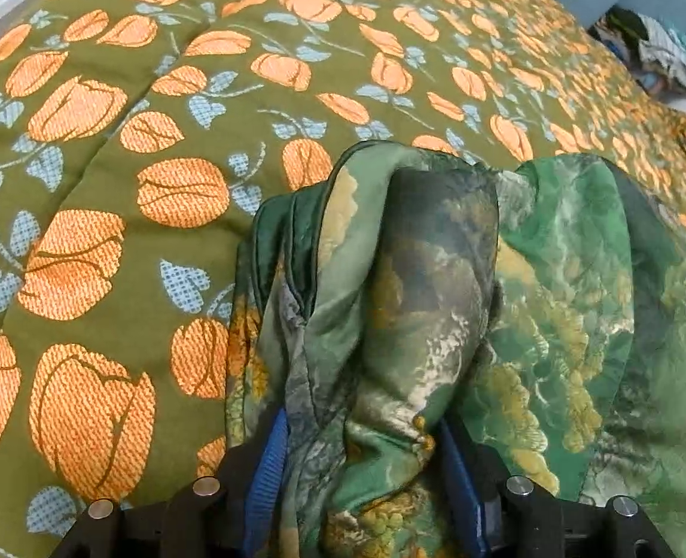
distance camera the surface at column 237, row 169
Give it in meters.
0.140m, roughly.
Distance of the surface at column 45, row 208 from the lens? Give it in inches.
About 4.2in from the camera.
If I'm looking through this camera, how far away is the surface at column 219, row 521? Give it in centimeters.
The surface at column 219, row 521 sits about 6.1cm away.
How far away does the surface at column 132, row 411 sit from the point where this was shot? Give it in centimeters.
The surface at column 132, row 411 sits about 9.3cm away.
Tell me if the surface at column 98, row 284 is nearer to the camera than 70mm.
No.
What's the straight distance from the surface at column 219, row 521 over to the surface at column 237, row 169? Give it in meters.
About 0.123m, straight-line.
